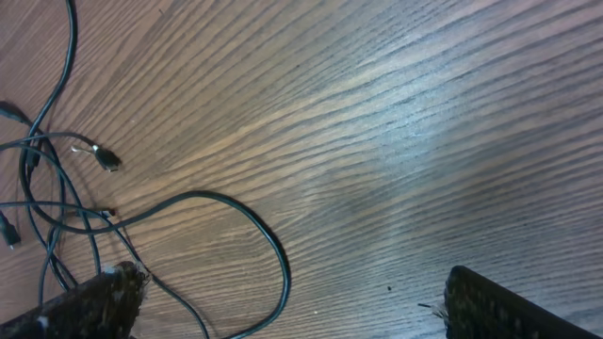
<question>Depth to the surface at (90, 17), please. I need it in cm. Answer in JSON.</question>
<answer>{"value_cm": 27.7}</answer>
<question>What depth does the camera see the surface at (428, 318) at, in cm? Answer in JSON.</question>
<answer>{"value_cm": 18.5}</answer>
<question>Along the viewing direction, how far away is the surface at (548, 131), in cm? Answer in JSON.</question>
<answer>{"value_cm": 15.0}</answer>
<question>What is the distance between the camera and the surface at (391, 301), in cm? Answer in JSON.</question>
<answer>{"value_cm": 19.3}</answer>
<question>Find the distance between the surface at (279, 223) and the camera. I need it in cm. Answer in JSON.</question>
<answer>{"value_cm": 22.0}</answer>
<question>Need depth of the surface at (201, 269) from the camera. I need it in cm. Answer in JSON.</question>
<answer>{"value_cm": 25.6}</answer>
